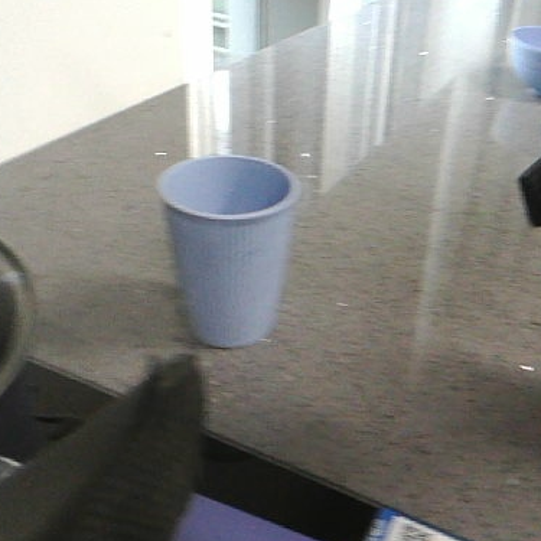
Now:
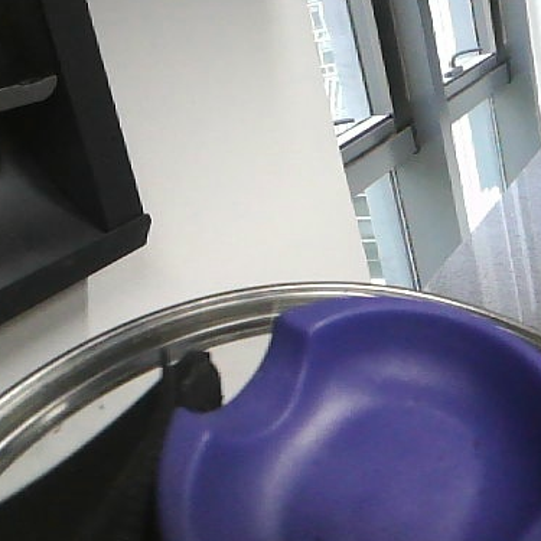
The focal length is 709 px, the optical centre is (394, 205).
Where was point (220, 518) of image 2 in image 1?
moved
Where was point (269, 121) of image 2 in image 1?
out of view
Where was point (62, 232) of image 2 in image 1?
out of view
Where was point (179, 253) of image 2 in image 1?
out of view
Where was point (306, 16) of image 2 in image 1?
out of view
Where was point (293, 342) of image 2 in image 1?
moved
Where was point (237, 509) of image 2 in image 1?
moved
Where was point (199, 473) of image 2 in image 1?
on the gripper
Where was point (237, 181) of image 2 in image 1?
out of view
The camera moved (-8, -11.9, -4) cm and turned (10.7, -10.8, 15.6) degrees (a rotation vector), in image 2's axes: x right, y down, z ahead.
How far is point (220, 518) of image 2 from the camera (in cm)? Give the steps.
Same point in image 1: it moved, so can't triangulate
Depth ~ 8.4 cm
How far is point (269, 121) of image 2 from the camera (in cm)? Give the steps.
Same point in image 1: out of view, so can't triangulate
Depth ~ 73.1 cm
